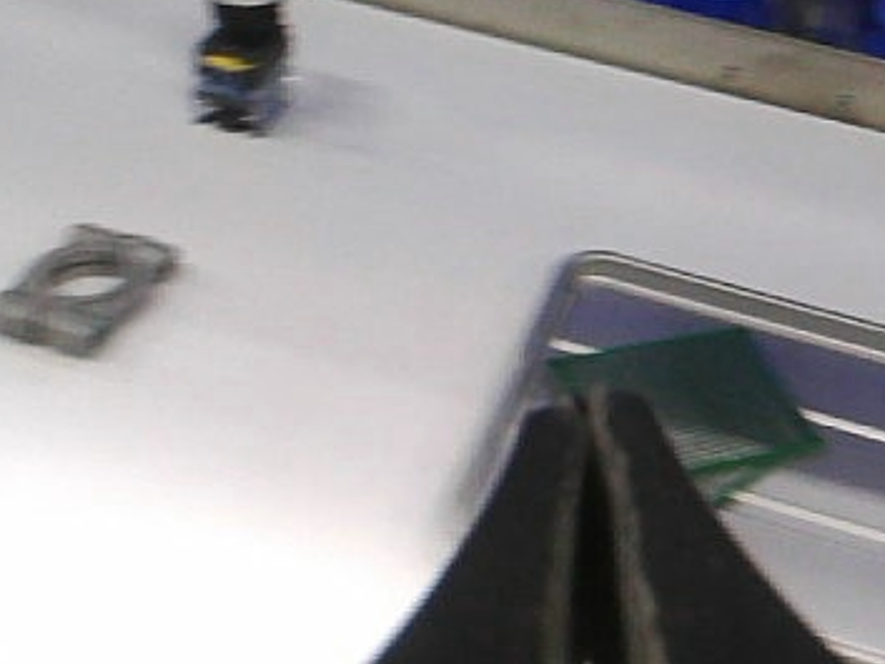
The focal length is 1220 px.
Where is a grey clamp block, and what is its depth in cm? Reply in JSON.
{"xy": [36, 311], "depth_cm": 39.2}
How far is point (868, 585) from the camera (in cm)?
36.1
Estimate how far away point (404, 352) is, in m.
0.416
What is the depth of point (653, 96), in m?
0.572
